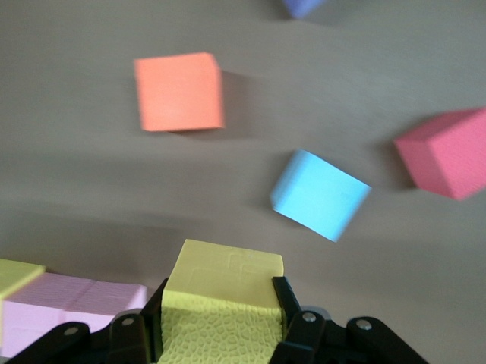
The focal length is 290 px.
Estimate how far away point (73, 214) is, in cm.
32.9
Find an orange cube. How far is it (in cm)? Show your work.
Position in the image: (178, 86)
Opposite edges: (176, 56), (182, 130)
Apparent size = sqrt((182 - 176)^2 + (130 - 56)^2) = 74 px
Physical size ≈ 6.1 cm
Distance from the camera = focal length * physical size / apparent size = 290 * 6.1 / 74 = 23.9 cm
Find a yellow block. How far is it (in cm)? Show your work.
Position in the image: (222, 311)
Opposite edges: (163, 300), (280, 307)
Apparent size = sqrt((280 - 163)^2 + (307 - 300)^2) = 117 px
Physical size ≈ 4.9 cm
Distance from the camera = focal length * physical size / apparent size = 290 * 4.9 / 117 = 12.1 cm
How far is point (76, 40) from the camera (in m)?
0.298
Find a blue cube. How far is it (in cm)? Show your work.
Position in the image: (314, 193)
Opposite edges: (302, 224), (335, 167)
Apparent size = sqrt((335 - 302)^2 + (224 - 167)^2) = 66 px
Physical size ≈ 5.9 cm
Distance from the camera = focal length * physical size / apparent size = 290 * 5.9 / 66 = 25.9 cm
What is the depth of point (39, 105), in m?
0.310
